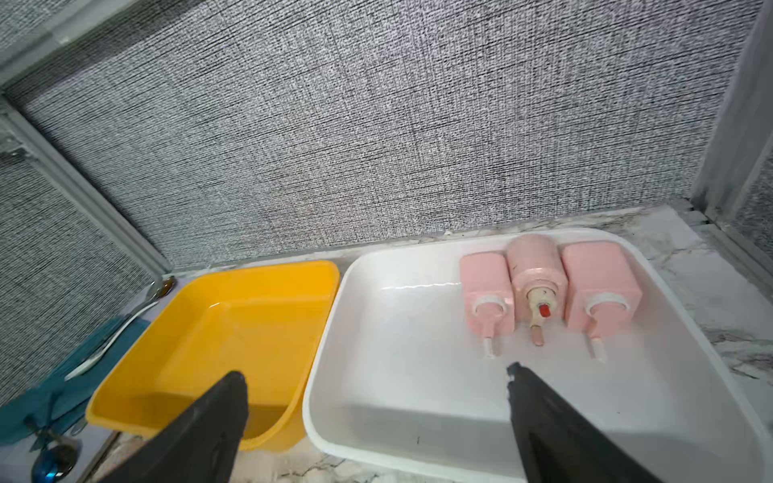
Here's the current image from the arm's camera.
The pink sharpener @ (489, 307) has a width of 5.2 cm.
The pink sharpener @ (489, 307) has a depth from the camera of 29.9 cm.
The yellow box sits 52.2 cm from the camera.
Along the camera's viewing axis, the white bin is 32.6 cm out.
